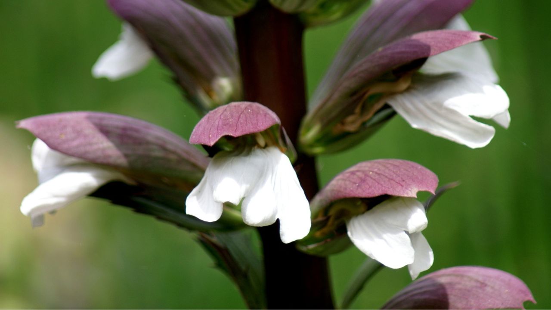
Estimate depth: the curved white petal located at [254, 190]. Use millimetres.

206 millimetres.

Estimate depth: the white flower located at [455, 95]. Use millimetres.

224 millimetres.

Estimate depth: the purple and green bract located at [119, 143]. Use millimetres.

234 millimetres.

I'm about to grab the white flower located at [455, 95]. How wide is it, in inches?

Looks like 0.9 inches.

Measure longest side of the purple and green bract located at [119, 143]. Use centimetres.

That's around 4.6 centimetres.

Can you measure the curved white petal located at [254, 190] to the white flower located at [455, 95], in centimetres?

About 5.3 centimetres.

